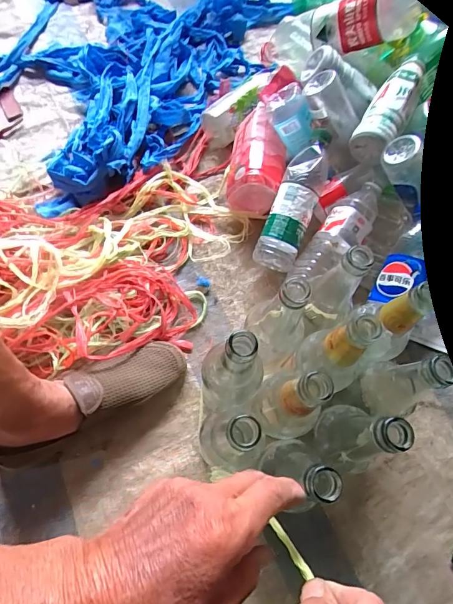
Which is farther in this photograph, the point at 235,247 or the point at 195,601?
the point at 235,247

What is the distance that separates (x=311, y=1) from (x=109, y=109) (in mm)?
564

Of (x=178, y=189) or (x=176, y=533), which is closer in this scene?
(x=176, y=533)

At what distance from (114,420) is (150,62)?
0.716 meters

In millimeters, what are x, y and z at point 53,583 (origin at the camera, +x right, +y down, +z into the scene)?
(-90, 147, 198)

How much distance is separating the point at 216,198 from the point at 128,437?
0.433 metres

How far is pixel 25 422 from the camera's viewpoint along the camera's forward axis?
0.409m

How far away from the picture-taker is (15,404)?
39.3 centimetres

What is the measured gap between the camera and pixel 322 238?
0.590 meters

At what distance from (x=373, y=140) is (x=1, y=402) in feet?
2.026

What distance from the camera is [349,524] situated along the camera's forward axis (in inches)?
19.98

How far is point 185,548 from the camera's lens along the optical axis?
0.215 m

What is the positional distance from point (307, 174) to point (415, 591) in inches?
23.42

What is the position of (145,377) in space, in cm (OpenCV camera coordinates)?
(-11.0, 10.3, 51.5)

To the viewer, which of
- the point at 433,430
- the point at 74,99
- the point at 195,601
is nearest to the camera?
the point at 195,601

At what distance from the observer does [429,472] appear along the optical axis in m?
0.543

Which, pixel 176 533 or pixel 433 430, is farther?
pixel 433 430

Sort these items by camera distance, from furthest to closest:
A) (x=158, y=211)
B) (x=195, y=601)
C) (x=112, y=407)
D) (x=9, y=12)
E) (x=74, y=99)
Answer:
(x=9, y=12) → (x=74, y=99) → (x=158, y=211) → (x=112, y=407) → (x=195, y=601)

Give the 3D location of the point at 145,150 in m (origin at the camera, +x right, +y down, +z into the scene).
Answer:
(-0.152, -0.287, 0.712)

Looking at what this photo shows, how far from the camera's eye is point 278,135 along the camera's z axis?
26.59 inches

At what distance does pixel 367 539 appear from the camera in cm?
50.6

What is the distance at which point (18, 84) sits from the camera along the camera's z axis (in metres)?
0.826

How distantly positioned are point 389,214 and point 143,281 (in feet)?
1.463
